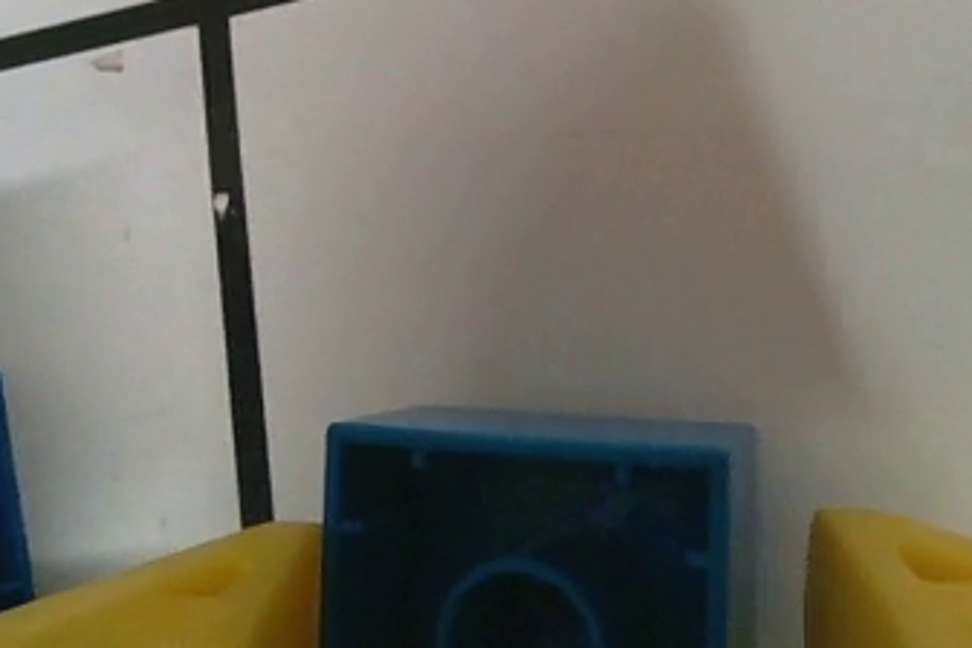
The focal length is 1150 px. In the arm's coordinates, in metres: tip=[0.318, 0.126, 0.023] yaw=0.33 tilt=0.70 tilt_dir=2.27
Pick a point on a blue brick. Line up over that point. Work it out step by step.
Blue brick: pixel (527, 551)
Where the gripper would land: (565, 578)
Error right in the picture ≈ -0.001 m
Error up in the picture ≈ 0.003 m
Picture right, in the arm's axes = (cos(yaw), sin(yaw)) = (cos(0.33), sin(0.33)) = (0.946, 0.324)
Picture up, in the arm's axes = (-sin(yaw), cos(yaw)) = (-0.324, 0.946)
Move = error right * picture right + error up * picture up = -0.001 * (0.946, 0.324) + 0.003 * (-0.324, 0.946) = (-0.002, 0.003) m
Goal = tip + move = (0.318, 0.126) + (-0.002, 0.003) = (0.316, 0.129) m
Length of the move = sqrt((-0.002)^2 + 0.003^2) = 0.004 m
Lined up already (within 0.02 m)? 0.004 < 0.02, so yes
